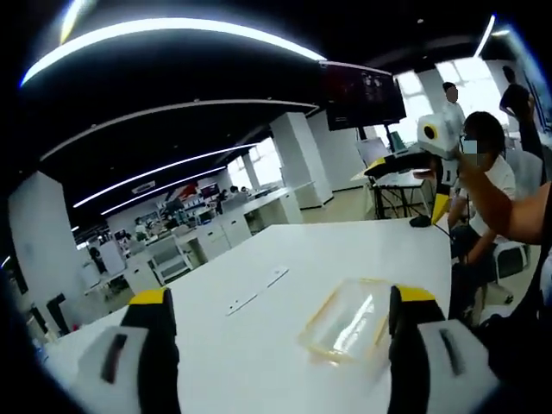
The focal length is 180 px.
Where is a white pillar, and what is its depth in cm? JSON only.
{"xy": [294, 140], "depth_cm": 431.8}
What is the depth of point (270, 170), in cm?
589.6
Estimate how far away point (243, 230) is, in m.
2.68
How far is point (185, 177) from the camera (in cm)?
582.0
